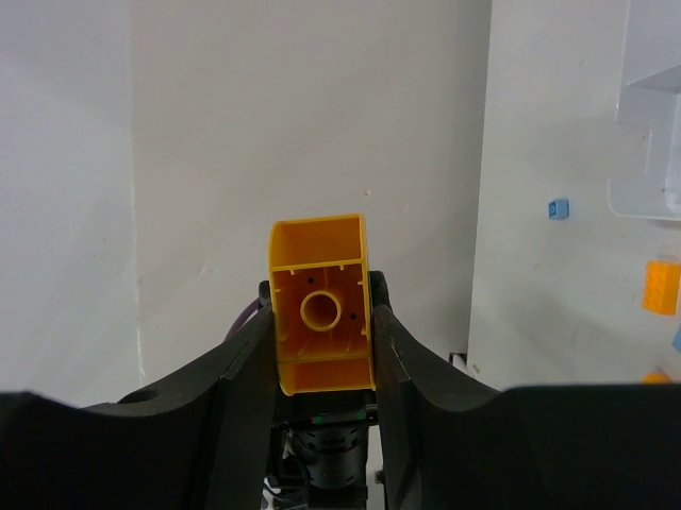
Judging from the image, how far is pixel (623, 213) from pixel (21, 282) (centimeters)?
About 86.8 centimeters, straight-line.
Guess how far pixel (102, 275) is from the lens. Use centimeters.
72.8 centimeters from the camera.
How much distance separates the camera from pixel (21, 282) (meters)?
I'd estimate 0.721 meters.
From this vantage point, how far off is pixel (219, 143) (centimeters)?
It's 66.2 centimeters away.
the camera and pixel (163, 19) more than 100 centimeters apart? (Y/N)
N
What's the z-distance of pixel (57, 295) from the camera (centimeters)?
Maybe 72.9 centimeters.
